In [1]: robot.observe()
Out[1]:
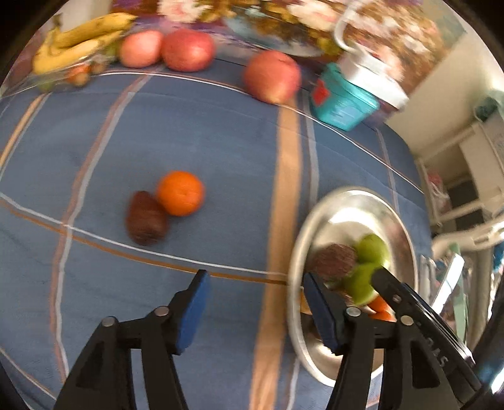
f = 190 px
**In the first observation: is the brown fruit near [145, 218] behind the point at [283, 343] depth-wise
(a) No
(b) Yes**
(a)

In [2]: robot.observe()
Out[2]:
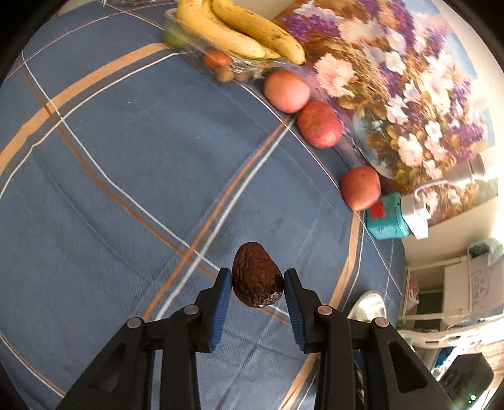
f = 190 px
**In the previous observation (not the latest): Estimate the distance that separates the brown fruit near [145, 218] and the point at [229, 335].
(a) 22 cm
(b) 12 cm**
(b)

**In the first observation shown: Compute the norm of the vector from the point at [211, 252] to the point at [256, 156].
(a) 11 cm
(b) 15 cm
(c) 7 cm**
(a)

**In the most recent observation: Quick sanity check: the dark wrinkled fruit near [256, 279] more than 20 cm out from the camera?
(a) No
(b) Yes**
(a)

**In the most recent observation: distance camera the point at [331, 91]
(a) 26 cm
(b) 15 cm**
(a)

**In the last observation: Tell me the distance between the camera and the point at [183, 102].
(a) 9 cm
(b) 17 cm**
(b)

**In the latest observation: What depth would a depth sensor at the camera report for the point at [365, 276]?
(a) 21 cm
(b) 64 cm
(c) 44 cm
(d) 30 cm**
(d)

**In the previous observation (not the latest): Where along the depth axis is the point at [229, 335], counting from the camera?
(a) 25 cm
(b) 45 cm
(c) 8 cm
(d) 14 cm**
(d)

